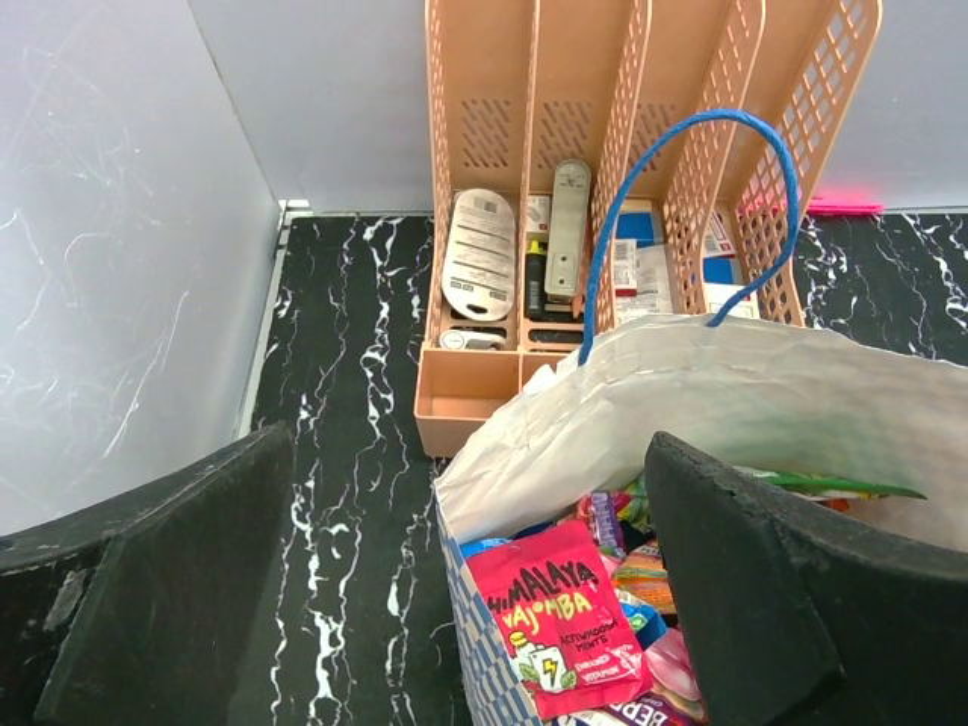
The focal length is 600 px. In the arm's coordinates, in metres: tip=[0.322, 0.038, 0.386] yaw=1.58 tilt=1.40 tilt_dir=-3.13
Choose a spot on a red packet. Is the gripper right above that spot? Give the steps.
Red packet: pixel (546, 589)
Spot straight below the gripper: (470, 624)
Error right in the picture ≈ 0.044 m
Error up in the picture ≈ 0.002 m
Picture right, in the arm's axes = (cos(yaw), sin(yaw)) = (cos(1.58), sin(1.58)) = (-0.009, 1.000)
Picture up, in the arm's axes = (-sin(yaw), cos(yaw)) = (-1.000, -0.009)
Move = error right × picture right + error up × picture up = 0.044 × (-0.009, 1.000) + 0.002 × (-1.000, -0.009) = (-0.002, 0.044) m
Target = tip + move = (0.322, 0.038) + (-0.002, 0.044) = (0.320, 0.082) m
Length of the move = √((-0.002)² + 0.044²) = 0.044 m
Lined up (within 0.02 m)? 0.044 ≥ 0.02, so no
